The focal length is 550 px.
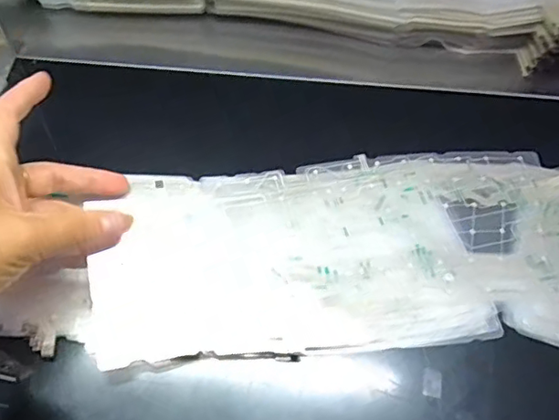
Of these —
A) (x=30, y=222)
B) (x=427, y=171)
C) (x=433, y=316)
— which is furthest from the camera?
(x=427, y=171)

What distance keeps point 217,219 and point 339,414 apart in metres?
0.124

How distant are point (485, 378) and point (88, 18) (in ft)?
1.233

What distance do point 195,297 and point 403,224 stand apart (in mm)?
134

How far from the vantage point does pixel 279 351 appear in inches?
11.62

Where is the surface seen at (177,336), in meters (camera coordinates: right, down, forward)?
(-0.054, 0.067, 0.290)

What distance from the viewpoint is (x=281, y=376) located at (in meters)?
0.296

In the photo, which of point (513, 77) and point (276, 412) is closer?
point (276, 412)

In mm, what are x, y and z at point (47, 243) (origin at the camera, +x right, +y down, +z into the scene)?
(-109, 15, 249)

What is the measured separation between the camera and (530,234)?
1.125 ft

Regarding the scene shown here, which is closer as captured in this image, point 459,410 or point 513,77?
point 459,410

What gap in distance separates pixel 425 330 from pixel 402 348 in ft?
0.057

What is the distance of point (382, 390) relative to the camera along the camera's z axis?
297 millimetres

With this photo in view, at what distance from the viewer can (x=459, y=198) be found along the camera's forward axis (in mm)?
352

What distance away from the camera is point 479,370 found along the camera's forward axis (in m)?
0.308

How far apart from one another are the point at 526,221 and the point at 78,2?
34.5 centimetres

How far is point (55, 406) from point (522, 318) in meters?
0.257

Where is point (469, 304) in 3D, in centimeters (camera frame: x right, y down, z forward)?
(10.6, 5.3, 32.1)

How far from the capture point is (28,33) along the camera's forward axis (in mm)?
411

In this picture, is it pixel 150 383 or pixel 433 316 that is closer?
pixel 150 383

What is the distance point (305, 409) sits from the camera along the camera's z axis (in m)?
0.289

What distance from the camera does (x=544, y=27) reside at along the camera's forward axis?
1.270ft

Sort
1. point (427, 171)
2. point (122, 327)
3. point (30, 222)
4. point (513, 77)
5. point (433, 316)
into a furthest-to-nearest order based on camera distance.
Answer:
point (513, 77), point (427, 171), point (433, 316), point (122, 327), point (30, 222)
